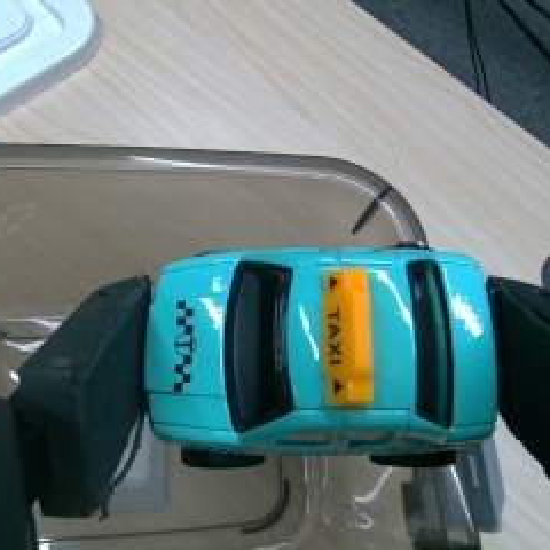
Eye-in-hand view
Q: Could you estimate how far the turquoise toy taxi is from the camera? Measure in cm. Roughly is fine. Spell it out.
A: eight centimetres
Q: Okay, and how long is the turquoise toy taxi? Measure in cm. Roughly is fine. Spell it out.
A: six centimetres
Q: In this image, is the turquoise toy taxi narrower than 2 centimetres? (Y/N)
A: N
